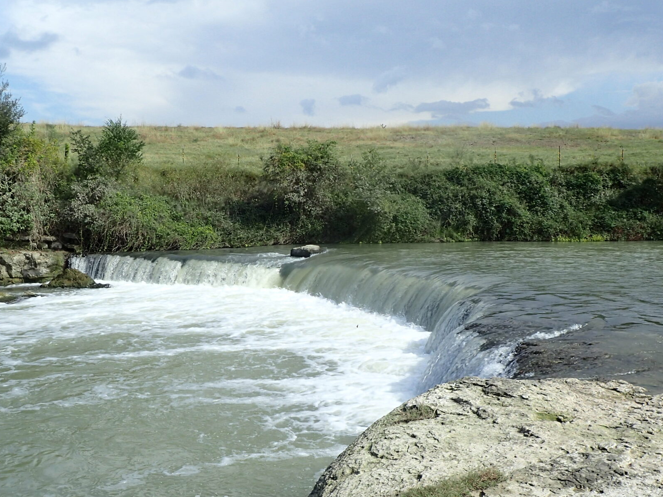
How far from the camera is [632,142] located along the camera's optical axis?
39.4 metres

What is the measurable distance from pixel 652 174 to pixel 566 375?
25532mm

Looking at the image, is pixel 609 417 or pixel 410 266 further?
pixel 410 266

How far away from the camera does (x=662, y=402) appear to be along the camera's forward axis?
481 centimetres

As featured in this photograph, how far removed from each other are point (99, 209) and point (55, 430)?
1736 cm

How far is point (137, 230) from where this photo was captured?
23505 millimetres

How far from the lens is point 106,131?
26.6m

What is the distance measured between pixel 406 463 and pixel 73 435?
4.35 metres

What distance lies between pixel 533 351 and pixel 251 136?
38.5 m

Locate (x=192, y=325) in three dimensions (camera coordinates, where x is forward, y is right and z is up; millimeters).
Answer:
(12855, -2741, -1511)

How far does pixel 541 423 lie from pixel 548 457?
0.59 m

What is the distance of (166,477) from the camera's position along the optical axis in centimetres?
563

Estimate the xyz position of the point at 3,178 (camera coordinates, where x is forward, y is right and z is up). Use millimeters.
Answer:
(22195, -11085, 2359)

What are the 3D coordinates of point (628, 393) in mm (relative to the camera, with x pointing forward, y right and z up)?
(5058, 2265, -1113)

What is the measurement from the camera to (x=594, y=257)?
19.2 m

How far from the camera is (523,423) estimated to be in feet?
14.2

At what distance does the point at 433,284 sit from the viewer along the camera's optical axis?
13091mm

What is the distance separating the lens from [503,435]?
4.12m

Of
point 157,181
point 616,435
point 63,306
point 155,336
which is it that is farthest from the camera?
point 157,181

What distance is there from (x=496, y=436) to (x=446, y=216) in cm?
2367

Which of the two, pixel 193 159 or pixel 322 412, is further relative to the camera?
pixel 193 159

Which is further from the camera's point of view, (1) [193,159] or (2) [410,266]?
(1) [193,159]

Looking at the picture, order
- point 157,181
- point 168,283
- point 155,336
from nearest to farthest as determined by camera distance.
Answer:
point 155,336 → point 168,283 → point 157,181
